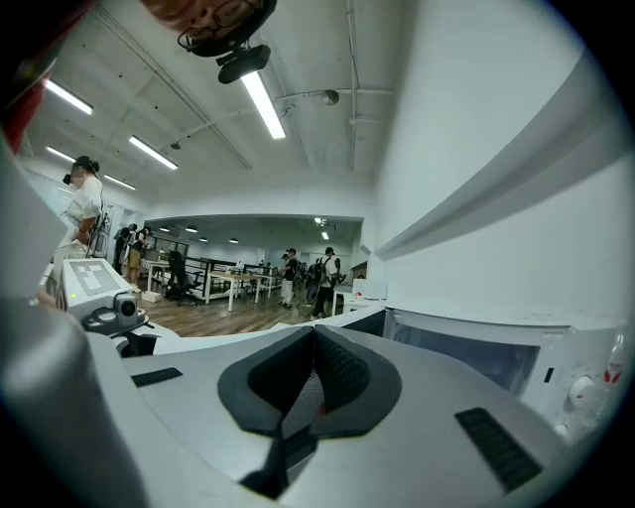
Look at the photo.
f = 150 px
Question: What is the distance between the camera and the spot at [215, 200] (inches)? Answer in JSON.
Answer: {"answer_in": 126.1}

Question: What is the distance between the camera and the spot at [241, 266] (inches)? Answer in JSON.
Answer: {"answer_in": 132.2}

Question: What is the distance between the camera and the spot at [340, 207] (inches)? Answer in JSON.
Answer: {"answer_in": 104.0}

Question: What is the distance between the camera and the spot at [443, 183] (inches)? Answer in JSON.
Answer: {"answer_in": 24.0}

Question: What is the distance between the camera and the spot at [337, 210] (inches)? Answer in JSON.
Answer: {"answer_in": 104.0}

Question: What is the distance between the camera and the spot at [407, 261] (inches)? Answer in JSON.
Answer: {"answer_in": 54.2}

